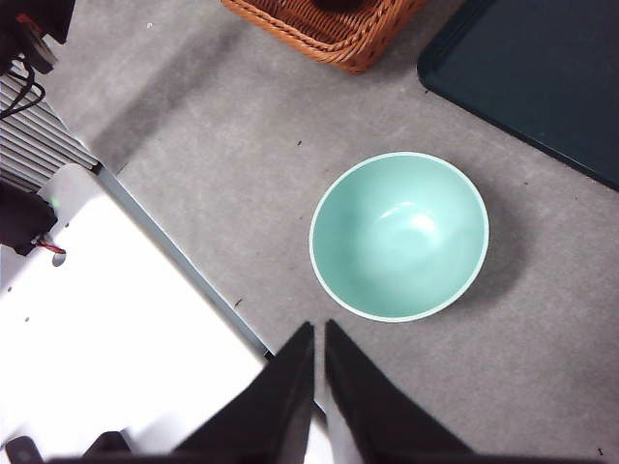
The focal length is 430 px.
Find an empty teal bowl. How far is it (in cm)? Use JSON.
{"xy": [398, 235], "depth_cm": 34.6}
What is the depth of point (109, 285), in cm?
43.3
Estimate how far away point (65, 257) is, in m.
0.47
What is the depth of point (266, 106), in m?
0.44
